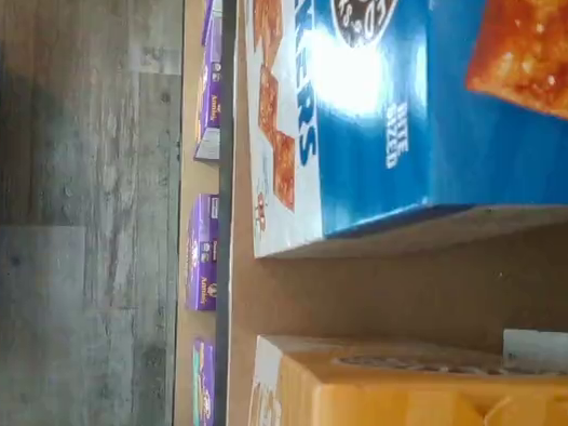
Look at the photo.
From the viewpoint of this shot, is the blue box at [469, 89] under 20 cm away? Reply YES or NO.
YES.

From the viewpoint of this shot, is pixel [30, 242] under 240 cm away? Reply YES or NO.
YES.

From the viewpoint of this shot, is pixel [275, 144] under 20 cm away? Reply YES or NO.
NO.

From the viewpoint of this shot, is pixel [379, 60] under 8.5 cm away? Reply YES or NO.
NO.

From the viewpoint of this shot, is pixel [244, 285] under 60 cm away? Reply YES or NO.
YES.

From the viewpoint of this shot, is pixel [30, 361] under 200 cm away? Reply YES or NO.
YES.

